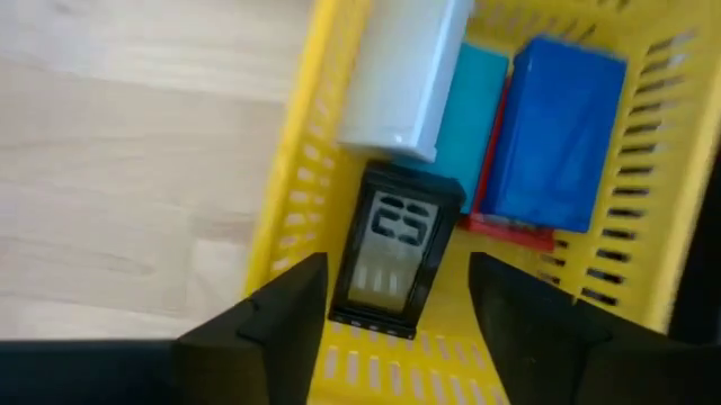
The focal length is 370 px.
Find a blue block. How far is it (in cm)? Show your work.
Pixel: (567, 82)
Edge pixels: (533, 222), (574, 45)
Apparent size = sqrt((574 - 533)^2 + (222 - 45)^2) = 182 px
Real size: about 6.0 cm
Distance from the camera = focal length * real size / apparent size = 370 * 6.0 / 182 = 12.2 cm
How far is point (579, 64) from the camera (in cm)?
12.3
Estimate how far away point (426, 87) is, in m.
0.11
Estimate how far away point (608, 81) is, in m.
0.12
